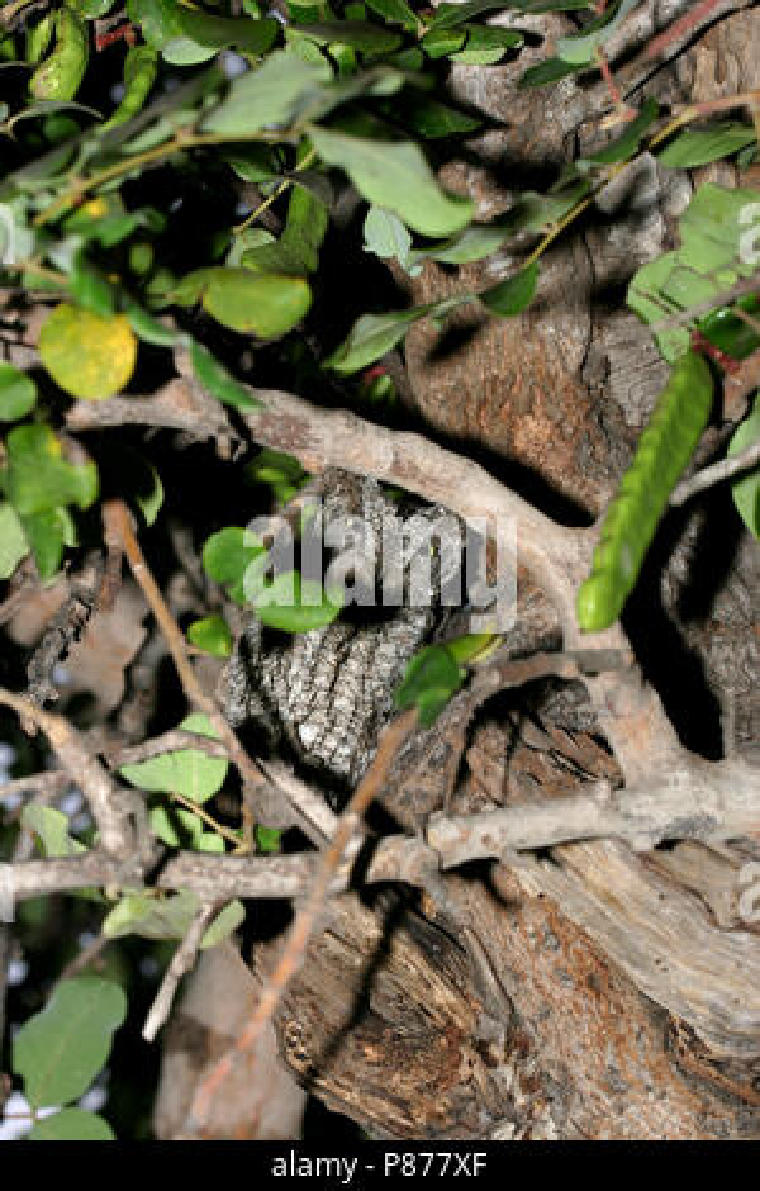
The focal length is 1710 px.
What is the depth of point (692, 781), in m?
0.915
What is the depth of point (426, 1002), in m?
1.284
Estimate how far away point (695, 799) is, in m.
0.915
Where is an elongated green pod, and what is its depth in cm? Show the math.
Position in the image: (647, 492)
Opposite edges: (586, 632), (703, 358)
Size in pixels = √((703 - 586)² + (632 - 358)²) = 298 px
Real size ≈ 13.8 cm
Distance = focal length × real size / size in pixels = 1710 × 13.8 / 298 = 79.2 cm
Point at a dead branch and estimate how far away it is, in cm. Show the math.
Position in the image: (176, 639)
Opposite edges: (107, 503), (252, 786)
Size in pixels = √((252 - 107)² + (786 - 503)²) = 318 px
Real size ≈ 16.3 cm
Distance = focal length × real size / size in pixels = 1710 × 16.3 / 318 = 87.7 cm
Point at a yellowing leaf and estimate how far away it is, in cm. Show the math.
Position in the image: (87, 350)
Opposite edges: (46, 323), (127, 381)
Size in pixels = √((127 - 46)² + (381 - 323)²) = 100 px
Real size ≈ 4.4 cm
Distance = focal length × real size / size in pixels = 1710 × 4.4 / 100 = 75.2 cm
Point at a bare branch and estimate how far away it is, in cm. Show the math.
Position in the image: (310, 908)
Opposite edges: (203, 1116), (406, 715)
Size in pixels = √((406 - 203)² + (1116 - 715)²) = 449 px
Real size ≈ 20.5 cm
Distance = focal length × real size / size in pixels = 1710 × 20.5 / 449 = 78.1 cm
